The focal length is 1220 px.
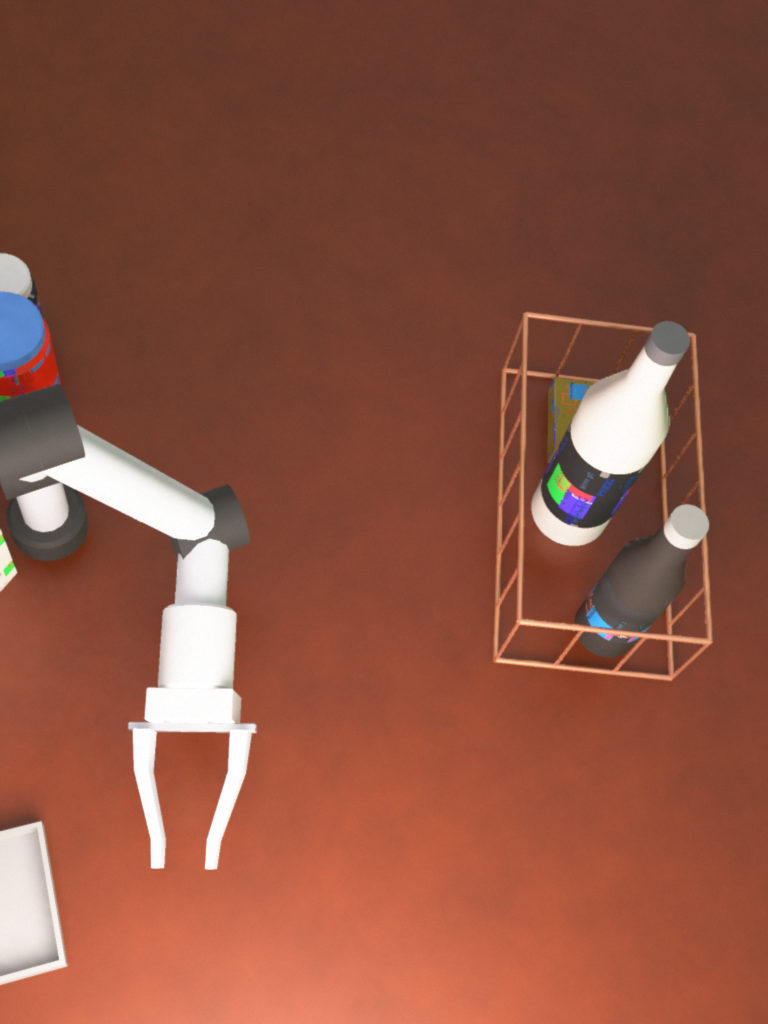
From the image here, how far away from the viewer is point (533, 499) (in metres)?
1.184

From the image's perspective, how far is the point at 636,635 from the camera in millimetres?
1029

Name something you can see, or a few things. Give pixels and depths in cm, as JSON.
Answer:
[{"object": "bottle", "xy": [641, 582], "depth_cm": 99.6}]

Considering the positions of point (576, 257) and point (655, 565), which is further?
point (576, 257)

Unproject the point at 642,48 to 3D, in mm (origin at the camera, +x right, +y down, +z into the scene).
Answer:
(314, -564, 1483)

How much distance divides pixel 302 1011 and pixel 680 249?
0.881m

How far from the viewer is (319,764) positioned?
1055 mm

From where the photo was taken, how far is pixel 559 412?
120.8cm

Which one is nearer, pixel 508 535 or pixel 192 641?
pixel 192 641

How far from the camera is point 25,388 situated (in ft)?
3.466

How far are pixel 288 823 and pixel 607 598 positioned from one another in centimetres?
33.2

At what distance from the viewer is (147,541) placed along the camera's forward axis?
112.6 cm

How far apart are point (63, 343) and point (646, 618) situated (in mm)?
622

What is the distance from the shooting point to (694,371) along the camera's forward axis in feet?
3.787

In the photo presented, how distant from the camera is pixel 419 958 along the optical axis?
99.5 centimetres

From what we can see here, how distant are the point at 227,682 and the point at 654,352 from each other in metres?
0.415

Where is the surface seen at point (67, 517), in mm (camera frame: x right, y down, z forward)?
(-283, 5, 1089)

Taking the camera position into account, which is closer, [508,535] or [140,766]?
[140,766]
